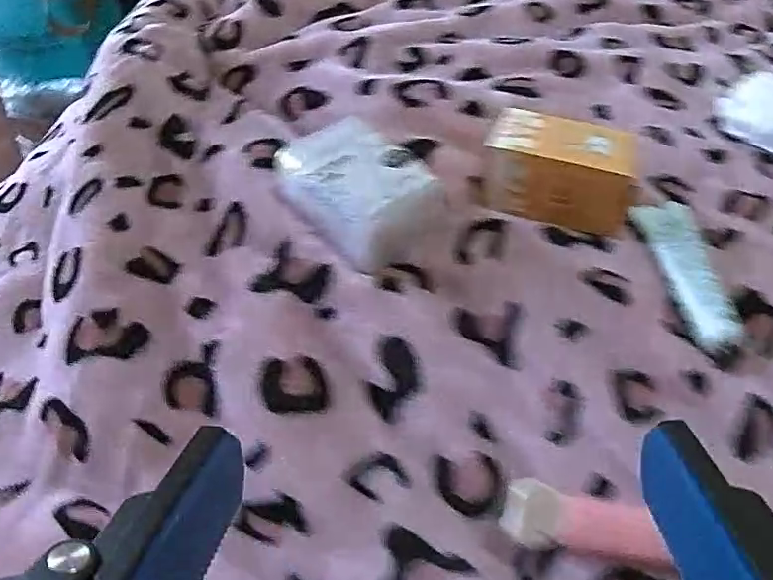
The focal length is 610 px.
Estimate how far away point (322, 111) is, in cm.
39.5
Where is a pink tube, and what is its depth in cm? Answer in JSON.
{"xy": [590, 521], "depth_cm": 23.4}
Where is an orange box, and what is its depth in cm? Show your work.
Pixel: (560, 169)
Edges: (485, 157), (635, 189)
Apparent size = √((635 - 485)² + (189 - 157)²) = 153 px
Real size ≈ 8.4 cm
Depth = focal length × real size / apparent size = 610 × 8.4 / 153 = 33.5 cm
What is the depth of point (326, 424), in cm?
27.1
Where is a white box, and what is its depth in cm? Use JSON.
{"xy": [362, 189], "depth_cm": 31.0}
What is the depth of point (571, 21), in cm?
48.1
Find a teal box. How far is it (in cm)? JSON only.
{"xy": [36, 1], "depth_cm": 70.2}
